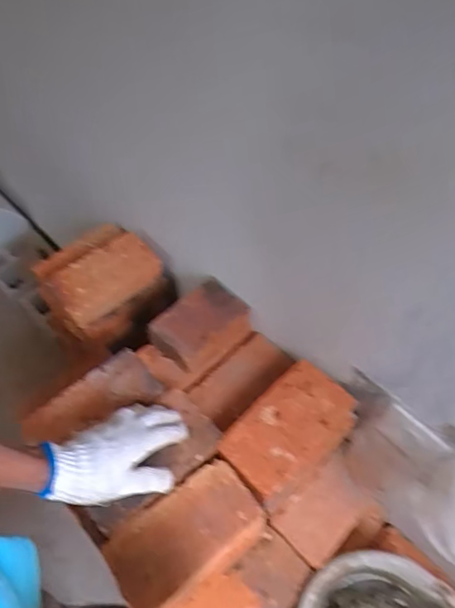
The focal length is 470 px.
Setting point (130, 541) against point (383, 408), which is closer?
point (130, 541)

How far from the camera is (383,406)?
657 millimetres

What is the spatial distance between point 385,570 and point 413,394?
302 millimetres

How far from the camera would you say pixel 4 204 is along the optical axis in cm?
152.2

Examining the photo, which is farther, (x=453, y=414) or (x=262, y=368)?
(x=262, y=368)

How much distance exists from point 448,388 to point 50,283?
0.66 metres

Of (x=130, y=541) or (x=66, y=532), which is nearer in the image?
(x=130, y=541)

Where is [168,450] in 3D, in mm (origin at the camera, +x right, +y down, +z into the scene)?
(-78, 193, 624)

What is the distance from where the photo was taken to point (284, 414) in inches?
26.30

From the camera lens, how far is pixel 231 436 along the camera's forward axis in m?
0.65

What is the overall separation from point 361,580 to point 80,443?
0.49m

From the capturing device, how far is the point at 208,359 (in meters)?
0.76

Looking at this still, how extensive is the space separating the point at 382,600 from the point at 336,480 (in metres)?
0.17

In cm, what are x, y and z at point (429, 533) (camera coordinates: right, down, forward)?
(24.9, 28.3, 58.2)

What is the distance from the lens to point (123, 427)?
0.56 m

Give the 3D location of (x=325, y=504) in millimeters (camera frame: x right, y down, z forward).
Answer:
(155, 316, 747)

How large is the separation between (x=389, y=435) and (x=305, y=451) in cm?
13.6

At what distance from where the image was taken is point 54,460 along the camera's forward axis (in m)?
0.50

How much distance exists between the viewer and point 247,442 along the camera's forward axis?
2.129 ft

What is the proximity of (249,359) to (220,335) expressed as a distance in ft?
0.28

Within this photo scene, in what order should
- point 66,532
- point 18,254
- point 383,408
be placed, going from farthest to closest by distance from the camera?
point 18,254 > point 66,532 > point 383,408

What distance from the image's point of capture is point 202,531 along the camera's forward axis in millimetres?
581

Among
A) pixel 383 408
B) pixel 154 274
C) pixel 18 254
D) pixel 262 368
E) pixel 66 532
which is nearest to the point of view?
pixel 383 408
